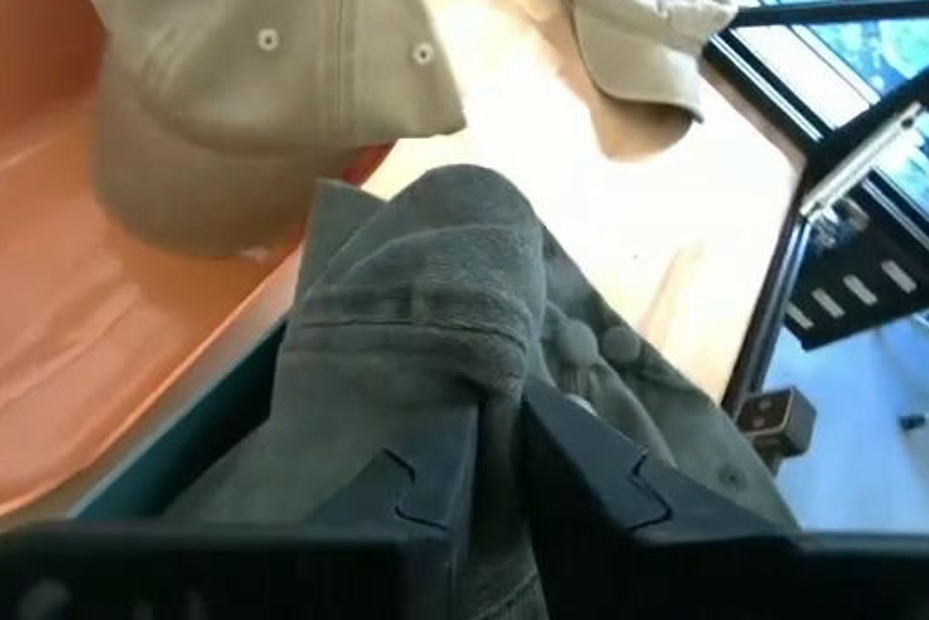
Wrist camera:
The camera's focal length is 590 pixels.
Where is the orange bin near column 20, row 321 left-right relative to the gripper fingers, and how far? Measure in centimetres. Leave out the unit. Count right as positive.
-21

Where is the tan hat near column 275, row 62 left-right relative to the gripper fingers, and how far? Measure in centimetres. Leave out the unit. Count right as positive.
-7

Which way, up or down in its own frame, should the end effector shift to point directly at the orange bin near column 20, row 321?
down

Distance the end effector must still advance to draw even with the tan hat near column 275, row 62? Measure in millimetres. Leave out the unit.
153

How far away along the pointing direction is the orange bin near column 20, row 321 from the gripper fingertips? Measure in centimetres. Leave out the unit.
17

